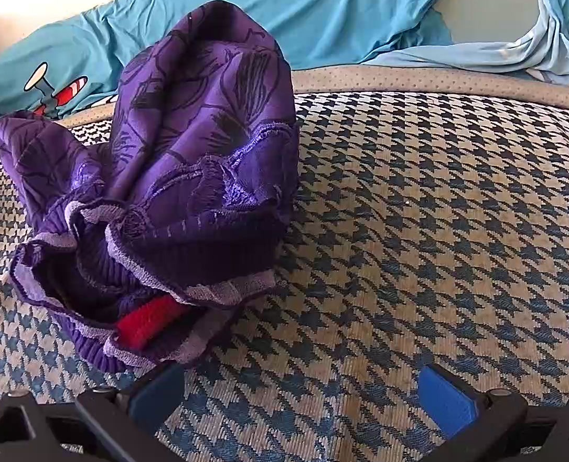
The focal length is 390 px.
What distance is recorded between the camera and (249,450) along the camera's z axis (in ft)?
0.544

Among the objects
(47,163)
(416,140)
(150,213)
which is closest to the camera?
(150,213)

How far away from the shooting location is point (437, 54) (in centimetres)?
40.0

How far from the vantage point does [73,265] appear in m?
0.170

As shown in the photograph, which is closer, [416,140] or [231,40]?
[231,40]

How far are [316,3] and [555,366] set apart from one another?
0.449 meters

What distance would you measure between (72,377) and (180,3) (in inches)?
18.74

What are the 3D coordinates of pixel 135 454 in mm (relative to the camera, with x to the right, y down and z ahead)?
(-27, 39, 58)

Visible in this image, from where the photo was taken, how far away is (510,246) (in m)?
0.235

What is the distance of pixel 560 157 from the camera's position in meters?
0.287

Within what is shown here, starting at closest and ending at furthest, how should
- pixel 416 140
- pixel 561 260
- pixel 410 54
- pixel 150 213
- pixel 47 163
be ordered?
1. pixel 150 213
2. pixel 561 260
3. pixel 47 163
4. pixel 416 140
5. pixel 410 54

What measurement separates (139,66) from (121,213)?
0.145 metres

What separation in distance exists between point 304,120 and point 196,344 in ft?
0.923

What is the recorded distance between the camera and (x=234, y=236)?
0.177m

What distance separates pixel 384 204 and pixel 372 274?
0.069m

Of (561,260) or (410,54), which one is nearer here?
(561,260)

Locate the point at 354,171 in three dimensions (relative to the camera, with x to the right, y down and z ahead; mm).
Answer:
(57, -49, 317)

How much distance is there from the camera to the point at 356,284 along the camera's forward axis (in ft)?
0.762

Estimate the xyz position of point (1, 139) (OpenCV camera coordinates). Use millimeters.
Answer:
(-212, -76, 232)

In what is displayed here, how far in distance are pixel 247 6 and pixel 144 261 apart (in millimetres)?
418

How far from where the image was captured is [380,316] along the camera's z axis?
0.700 feet

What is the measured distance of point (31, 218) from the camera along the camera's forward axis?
23.8 centimetres
